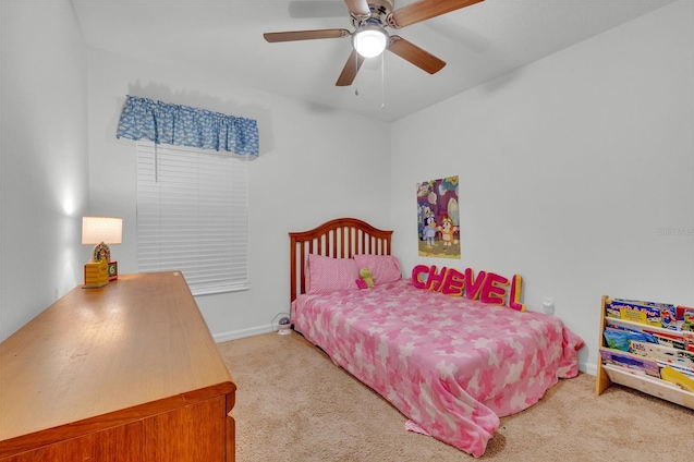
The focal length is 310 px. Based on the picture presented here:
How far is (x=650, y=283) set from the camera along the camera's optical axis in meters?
2.11

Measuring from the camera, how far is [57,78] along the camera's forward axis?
5.36 feet

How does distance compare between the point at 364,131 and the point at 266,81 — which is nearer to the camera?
the point at 266,81

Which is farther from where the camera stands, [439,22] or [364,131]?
[364,131]

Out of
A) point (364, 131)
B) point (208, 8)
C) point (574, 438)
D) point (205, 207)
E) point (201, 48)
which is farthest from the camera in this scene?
point (364, 131)

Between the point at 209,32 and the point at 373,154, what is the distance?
2.32m

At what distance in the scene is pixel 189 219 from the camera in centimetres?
291

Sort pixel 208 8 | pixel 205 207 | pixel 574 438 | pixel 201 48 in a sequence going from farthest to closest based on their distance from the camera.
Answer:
pixel 205 207 > pixel 201 48 > pixel 208 8 > pixel 574 438

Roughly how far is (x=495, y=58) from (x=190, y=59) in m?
2.67

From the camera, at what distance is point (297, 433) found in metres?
1.74

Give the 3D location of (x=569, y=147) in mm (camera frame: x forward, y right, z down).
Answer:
(2499, 1819, -682)

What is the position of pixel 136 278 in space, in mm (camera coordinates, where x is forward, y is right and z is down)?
(2055, -1412, 318)

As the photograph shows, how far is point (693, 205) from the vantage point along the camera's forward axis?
1.95m

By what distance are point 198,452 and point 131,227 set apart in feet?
8.64

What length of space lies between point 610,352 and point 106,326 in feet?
9.23

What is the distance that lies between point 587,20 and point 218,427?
315 centimetres

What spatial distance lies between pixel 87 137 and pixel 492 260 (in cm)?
374

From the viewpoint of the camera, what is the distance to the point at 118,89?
2611 millimetres

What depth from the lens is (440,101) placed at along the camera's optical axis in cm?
354

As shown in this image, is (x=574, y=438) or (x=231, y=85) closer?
(x=574, y=438)

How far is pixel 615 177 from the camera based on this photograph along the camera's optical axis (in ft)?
7.44

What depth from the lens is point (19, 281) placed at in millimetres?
1112

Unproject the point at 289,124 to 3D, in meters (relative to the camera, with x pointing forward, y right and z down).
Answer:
(3.45, -0.65, -1.20)
